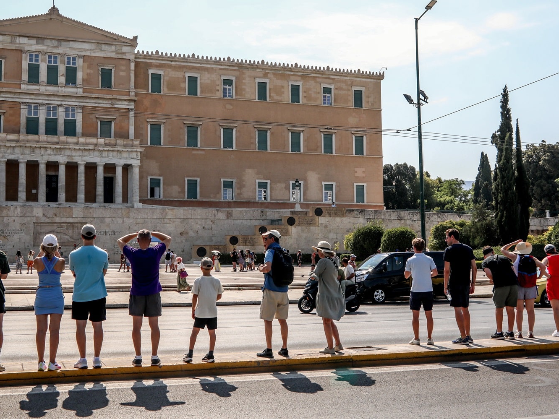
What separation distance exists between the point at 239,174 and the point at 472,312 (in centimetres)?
3627

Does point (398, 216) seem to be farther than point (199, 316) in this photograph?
Yes

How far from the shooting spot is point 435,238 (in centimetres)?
3667

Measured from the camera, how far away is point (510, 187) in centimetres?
3943

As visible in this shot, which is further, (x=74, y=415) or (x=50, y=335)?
(x=50, y=335)

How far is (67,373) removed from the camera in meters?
7.58

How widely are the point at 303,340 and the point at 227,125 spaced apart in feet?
135

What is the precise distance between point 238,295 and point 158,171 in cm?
2920

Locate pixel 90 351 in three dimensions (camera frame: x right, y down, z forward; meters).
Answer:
(-2.80, 2.11, 9.61)

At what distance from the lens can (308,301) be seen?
16205 mm

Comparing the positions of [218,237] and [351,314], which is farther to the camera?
[218,237]

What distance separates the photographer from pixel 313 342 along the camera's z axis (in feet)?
35.2

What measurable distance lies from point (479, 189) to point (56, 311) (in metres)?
75.4

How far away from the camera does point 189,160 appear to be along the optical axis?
4977 cm

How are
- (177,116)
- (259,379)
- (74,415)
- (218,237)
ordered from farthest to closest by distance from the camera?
(177,116)
(218,237)
(259,379)
(74,415)

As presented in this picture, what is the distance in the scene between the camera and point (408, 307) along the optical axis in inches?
692

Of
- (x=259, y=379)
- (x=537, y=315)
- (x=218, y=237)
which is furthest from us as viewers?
(x=218, y=237)

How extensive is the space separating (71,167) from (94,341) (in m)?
42.7

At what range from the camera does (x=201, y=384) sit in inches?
294

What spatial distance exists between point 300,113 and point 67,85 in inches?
709

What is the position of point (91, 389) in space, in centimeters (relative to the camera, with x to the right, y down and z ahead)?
(-208, 199, 717)

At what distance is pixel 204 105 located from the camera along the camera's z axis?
5037 centimetres

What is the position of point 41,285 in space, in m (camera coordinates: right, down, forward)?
(-2.88, 0.92, 7.88)
